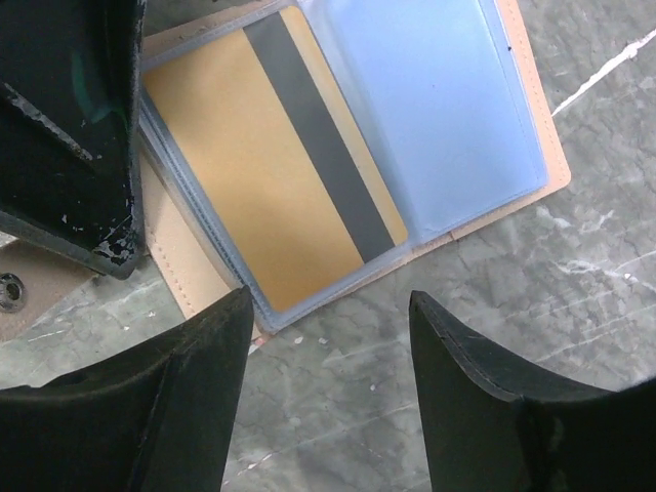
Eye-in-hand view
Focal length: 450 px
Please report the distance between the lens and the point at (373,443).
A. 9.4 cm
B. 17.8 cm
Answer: B. 17.8 cm
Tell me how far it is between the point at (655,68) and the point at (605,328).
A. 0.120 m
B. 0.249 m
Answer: A. 0.120 m
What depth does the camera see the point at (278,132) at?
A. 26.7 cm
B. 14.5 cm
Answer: B. 14.5 cm
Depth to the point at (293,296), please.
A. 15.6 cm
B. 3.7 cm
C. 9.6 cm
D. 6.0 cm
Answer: A. 15.6 cm
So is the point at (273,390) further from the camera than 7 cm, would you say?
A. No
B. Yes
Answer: B. Yes
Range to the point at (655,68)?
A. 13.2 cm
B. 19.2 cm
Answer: B. 19.2 cm
